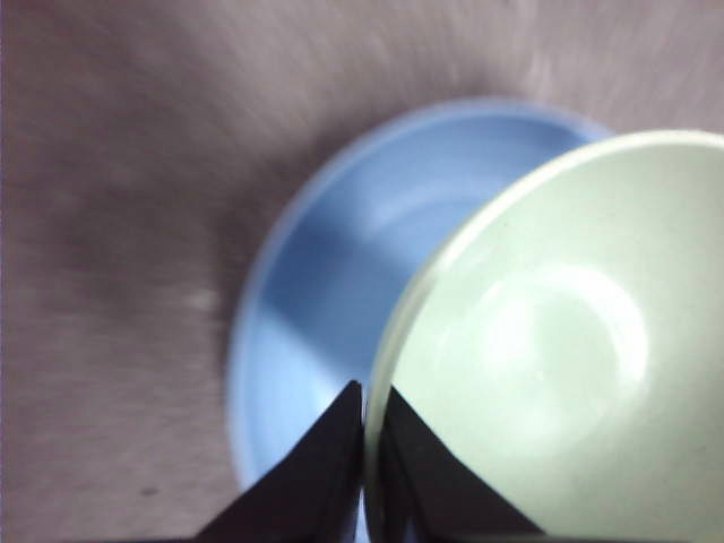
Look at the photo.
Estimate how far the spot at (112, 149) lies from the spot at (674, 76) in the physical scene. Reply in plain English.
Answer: Measured point to point, the spot at (674, 76) and the spot at (112, 149) are 25.8 centimetres apart.
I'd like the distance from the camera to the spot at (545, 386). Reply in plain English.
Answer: Relative to the camera, the spot at (545, 386) sits at a depth of 15.6 centimetres.
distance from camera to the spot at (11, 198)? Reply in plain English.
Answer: Seen from the camera, the spot at (11, 198) lies at a depth of 17.6 centimetres.
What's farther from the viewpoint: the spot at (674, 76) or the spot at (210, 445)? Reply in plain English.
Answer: Comparing the spot at (674, 76) with the spot at (210, 445), the object at greater depth is the spot at (674, 76).
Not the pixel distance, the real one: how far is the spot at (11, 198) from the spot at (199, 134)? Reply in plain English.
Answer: A string stretched from the spot at (11, 198) to the spot at (199, 134) would measure 6.7 centimetres.
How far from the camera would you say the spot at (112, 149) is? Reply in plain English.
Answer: From where the picture was taken, the spot at (112, 149) is about 18.5 centimetres away.
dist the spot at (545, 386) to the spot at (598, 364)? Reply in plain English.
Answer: The vector from the spot at (545, 386) to the spot at (598, 364) has a length of 1.8 centimetres.
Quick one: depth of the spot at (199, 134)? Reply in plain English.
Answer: The spot at (199, 134) is at a depth of 19.3 centimetres.
